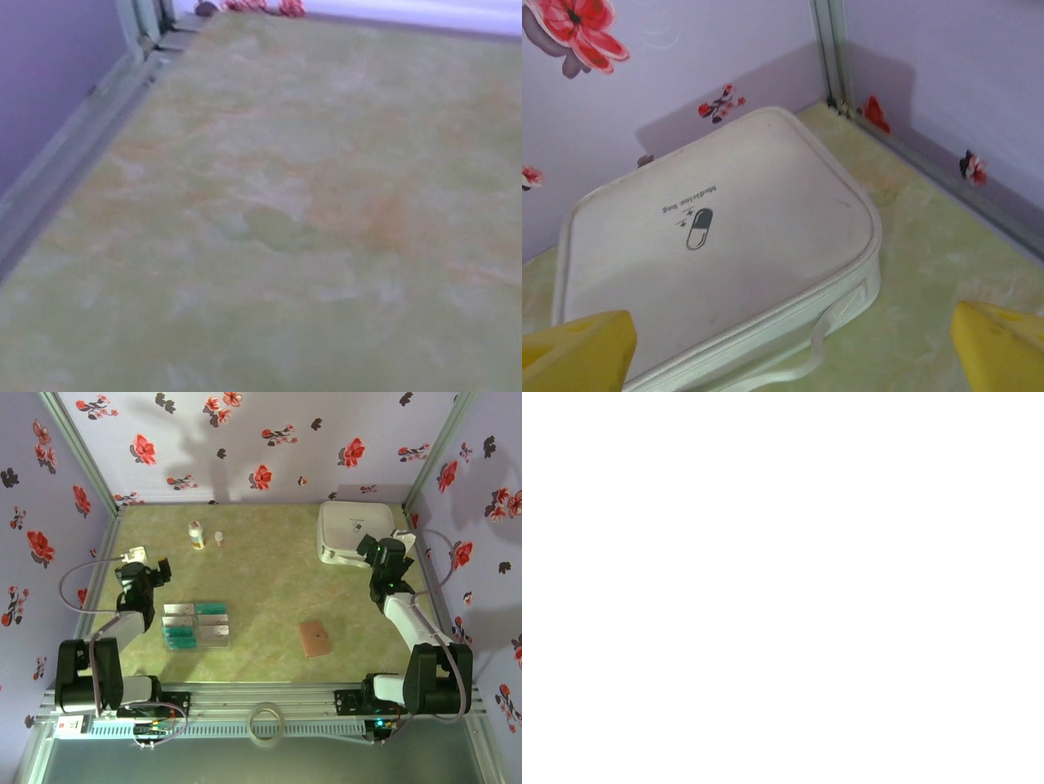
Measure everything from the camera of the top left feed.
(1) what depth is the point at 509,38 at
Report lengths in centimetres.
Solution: Approximately 43.6 centimetres
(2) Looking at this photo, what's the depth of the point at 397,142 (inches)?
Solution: Approximately 13.8 inches
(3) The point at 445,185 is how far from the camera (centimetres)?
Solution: Approximately 32.1 centimetres
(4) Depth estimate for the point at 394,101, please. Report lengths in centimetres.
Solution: Approximately 38.0 centimetres
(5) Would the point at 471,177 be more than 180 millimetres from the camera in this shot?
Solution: Yes
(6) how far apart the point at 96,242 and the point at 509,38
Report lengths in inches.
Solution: Approximately 12.9 inches
